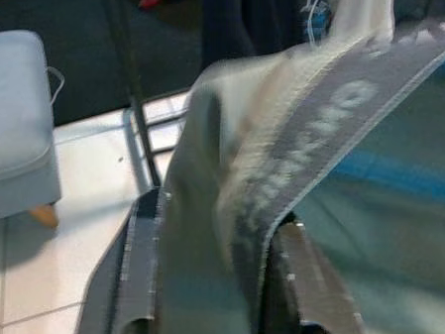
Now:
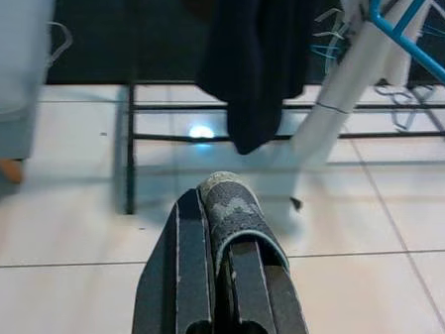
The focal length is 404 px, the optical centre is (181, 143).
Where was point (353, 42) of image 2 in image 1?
[335, 10]
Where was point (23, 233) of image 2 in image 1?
[73, 271]
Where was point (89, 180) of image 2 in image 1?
[120, 206]
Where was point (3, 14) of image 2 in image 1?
[2, 72]
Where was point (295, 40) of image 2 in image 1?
[281, 22]
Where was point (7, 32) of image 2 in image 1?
[11, 87]
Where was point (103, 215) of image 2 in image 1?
hidden
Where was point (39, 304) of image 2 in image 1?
out of view
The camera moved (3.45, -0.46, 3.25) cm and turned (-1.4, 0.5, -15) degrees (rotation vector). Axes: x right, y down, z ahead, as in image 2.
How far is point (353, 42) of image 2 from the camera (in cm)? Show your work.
Match in image 1: (335, 10)
Lens distortion: small
Corrected for the turn = (335, 10) rotated by (1.4, -0.5, 15) degrees = (363, 44)
Disparity in x = 363 - 353 = 10 px
Pixels from centre = 363 - 181 = 182 px
Depth = (focal length · move right - pixels from centre · move ahead) / disparity = (404 · 3.45 - 182 · 3.25) / 10 = (1393.8 - 591.5) / 10 = 802.3 / 10 = 80.2 cm
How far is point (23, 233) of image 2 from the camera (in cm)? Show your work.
Match in image 1: (73, 271)
Lens distortion: small
Corrected for the turn = (73, 271) rotated by (1.4, -0.5, 15) degrees = (42, 228)
Disparity in x = 42 - 23 = 19 px
Pixels from centre = 42 - 181 = -139 px
Depth = (focal length · move right - pixels from centre · move ahead) / disparity = (404 · 3.45 - (-139) · 3.25) / 19 = (1393.8 - (-451.75)) / 19 = 1845.55 / 19 = 97.1 cm
